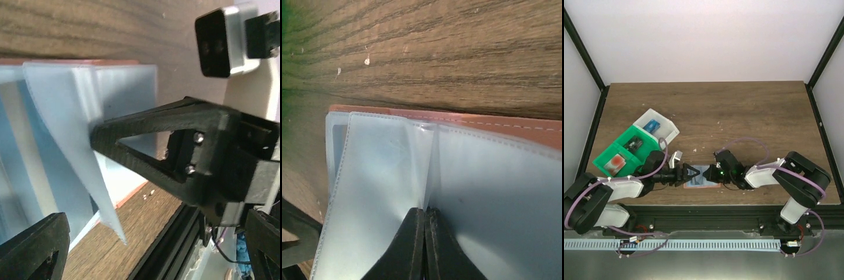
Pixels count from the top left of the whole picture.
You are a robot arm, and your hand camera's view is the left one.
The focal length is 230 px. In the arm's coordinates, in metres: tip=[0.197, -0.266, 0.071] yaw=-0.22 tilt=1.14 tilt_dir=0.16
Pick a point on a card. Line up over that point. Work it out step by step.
Card: at (7, 152)
Spot straight below the gripper: (57, 203)
Error right in the picture ≈ -0.023 m
Error up in the picture ≈ 0.031 m
Picture right, in the arm's axes = (cos(yaw), sin(yaw)) = (cos(-0.22), sin(-0.22)) = (0.976, -0.218)
Picture up, in the arm's axes = (-sin(yaw), cos(yaw)) = (0.218, 0.976)
Move = error right * picture right + error up * picture up = -0.023 * (0.976, -0.218) + 0.031 * (0.218, 0.976) = (-0.016, 0.035) m
Goal = tip + move = (0.197, -0.266) + (-0.016, 0.035) = (0.181, -0.231) m
Distance to move = sqrt((-0.016)^2 + 0.035^2) = 0.038 m
Lined up already (within 0.02 m)? 0.038 >= 0.02, so no
